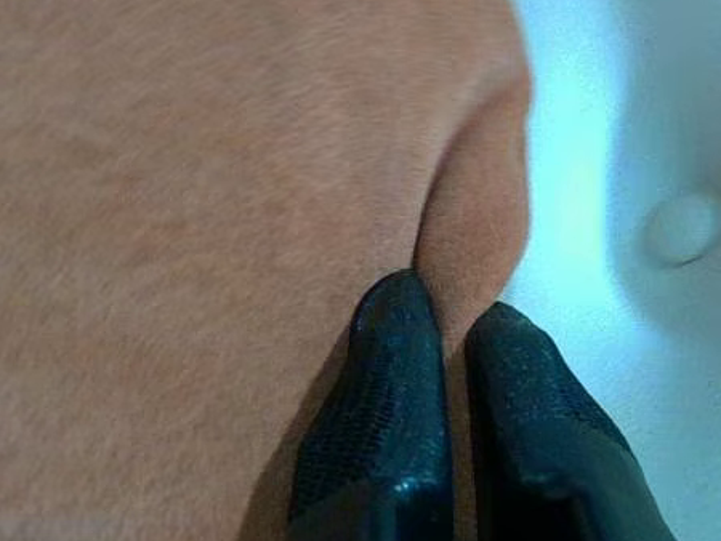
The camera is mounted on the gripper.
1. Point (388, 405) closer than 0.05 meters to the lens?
No.
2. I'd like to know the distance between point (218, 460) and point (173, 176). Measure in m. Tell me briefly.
The actual distance between point (218, 460) and point (173, 176) is close to 0.038 meters.
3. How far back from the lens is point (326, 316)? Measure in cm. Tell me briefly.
From the lens, point (326, 316) is about 9.2 centimeters away.
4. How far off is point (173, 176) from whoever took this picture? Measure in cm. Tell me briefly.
The range from the camera to point (173, 176) is 9.0 centimeters.
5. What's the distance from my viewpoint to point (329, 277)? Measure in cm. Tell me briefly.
Point (329, 277) lies at roughly 9.5 centimeters from the camera.
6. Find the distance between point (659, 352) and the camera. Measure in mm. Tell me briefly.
The z-distance from the camera to point (659, 352) is 137 millimeters.
